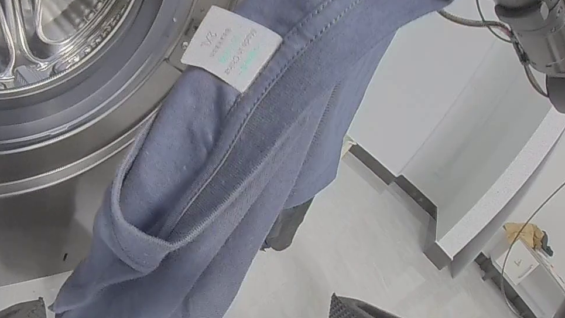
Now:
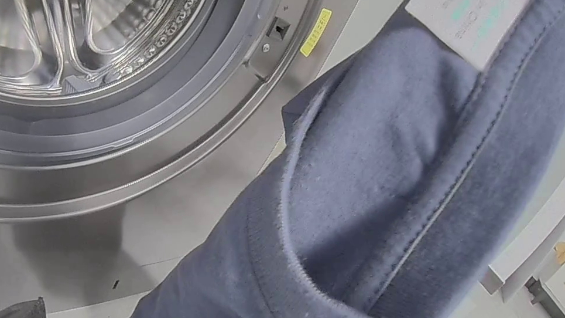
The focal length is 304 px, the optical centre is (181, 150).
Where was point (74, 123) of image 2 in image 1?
[23, 113]
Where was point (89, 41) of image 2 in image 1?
[39, 32]
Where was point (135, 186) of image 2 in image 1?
[83, 163]
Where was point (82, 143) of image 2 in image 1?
[32, 129]
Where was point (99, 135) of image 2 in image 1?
[47, 122]
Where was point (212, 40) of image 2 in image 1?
[138, 39]
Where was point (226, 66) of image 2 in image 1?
[150, 61]
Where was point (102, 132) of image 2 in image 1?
[43, 122]
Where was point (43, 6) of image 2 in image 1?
out of view
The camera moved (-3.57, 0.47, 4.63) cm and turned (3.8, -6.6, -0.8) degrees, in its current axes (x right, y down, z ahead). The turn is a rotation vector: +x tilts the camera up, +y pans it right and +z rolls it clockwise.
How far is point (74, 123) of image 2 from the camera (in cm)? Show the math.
In image 1: (23, 113)
Lens distortion: too large to triangulate
Estimated depth ≈ 27.1 cm
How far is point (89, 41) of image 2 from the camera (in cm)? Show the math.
In image 1: (39, 32)
Lens distortion: too large to triangulate
Estimated depth ≈ 48.6 cm
